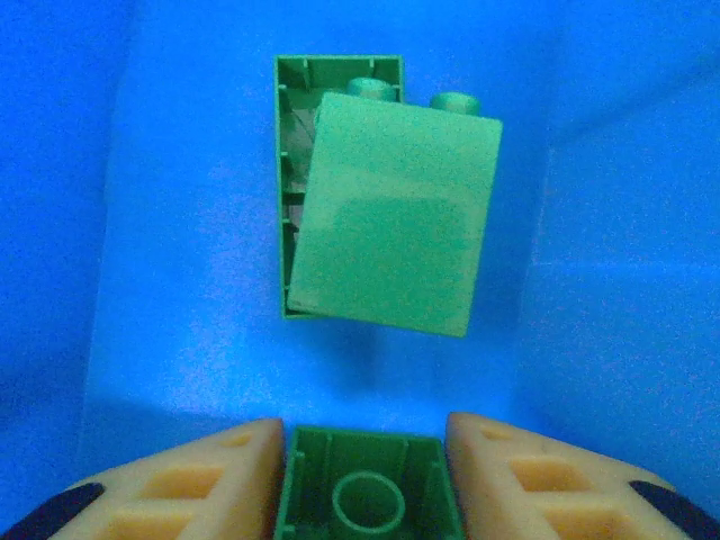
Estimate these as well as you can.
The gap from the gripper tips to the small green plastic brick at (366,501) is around 12 mm.
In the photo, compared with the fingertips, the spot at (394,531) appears lower.
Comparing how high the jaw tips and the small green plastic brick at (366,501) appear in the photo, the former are higher.
